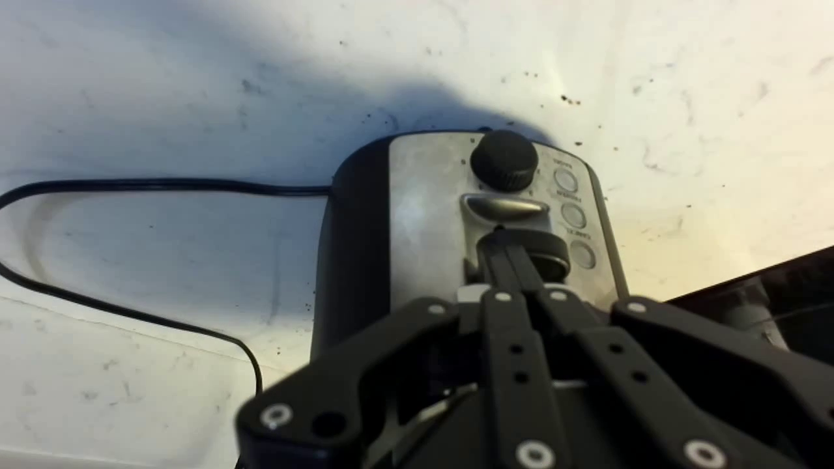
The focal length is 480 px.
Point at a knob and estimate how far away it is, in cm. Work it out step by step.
Pixel: (505, 157)
Endpoints: (479, 142), (532, 178)
Size in the image = sqrt((532 - 479)**2 + (178 - 142)**2) = 64 px
Real size ~ 2.7 cm
Distance from the camera = focal length * real size / size in the image = 480 * 2.7 / 64 = 20.2 cm
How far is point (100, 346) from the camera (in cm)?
42.5
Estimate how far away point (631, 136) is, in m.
0.252
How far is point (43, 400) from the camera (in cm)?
38.3
